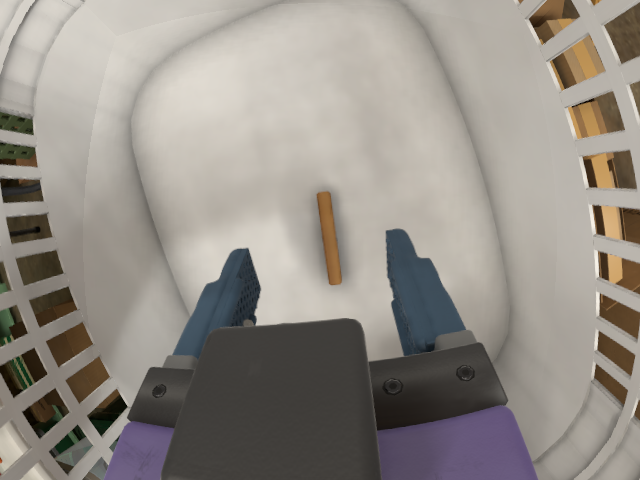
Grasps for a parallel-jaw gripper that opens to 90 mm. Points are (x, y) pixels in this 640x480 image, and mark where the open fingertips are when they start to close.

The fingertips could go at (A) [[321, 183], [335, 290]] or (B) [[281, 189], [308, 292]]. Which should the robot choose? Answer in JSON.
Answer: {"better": "A", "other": "misses"}

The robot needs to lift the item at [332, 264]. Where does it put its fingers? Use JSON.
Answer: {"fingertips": [[309, 240], [350, 235]]}

